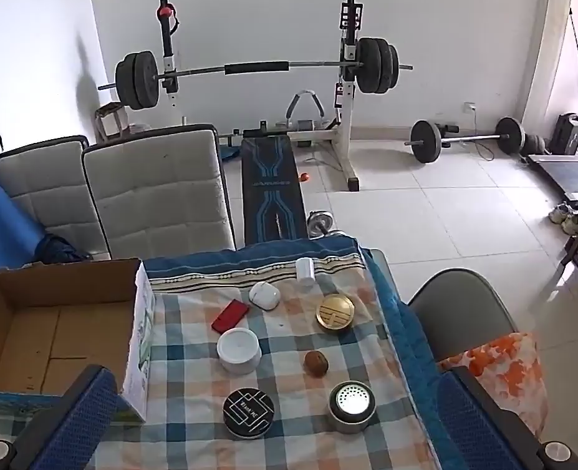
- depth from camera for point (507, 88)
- 2.427 m
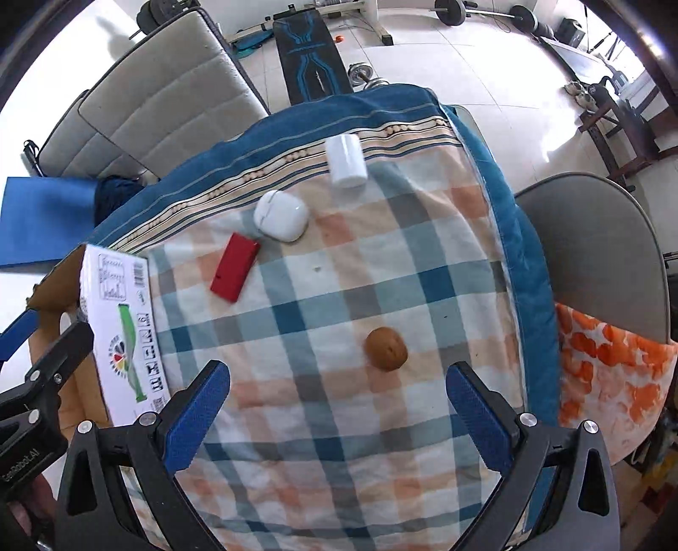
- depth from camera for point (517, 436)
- 0.054 m
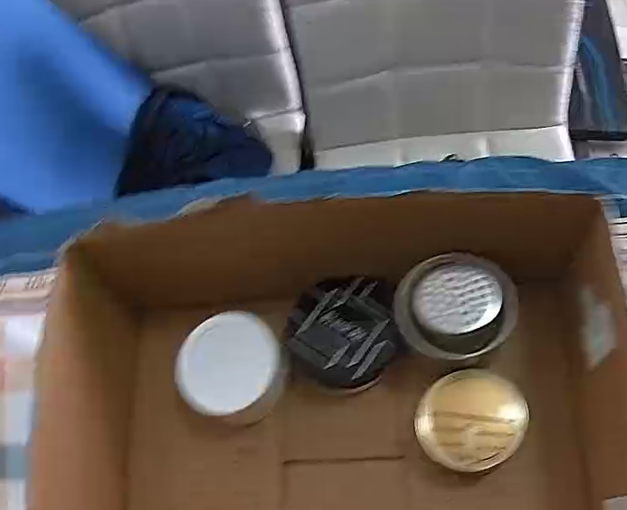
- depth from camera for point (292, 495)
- 0.337 m
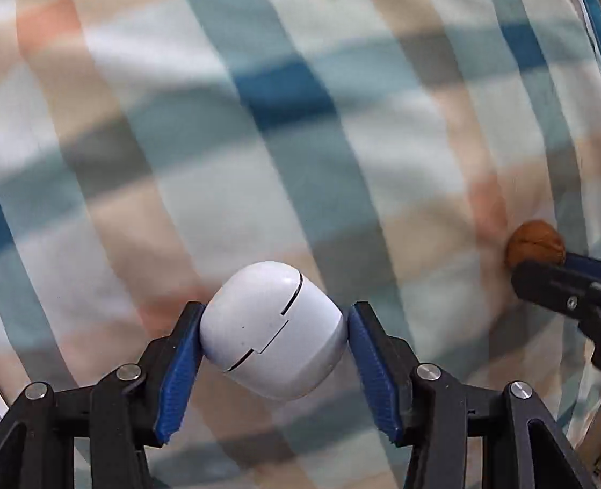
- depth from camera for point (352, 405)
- 0.145 m
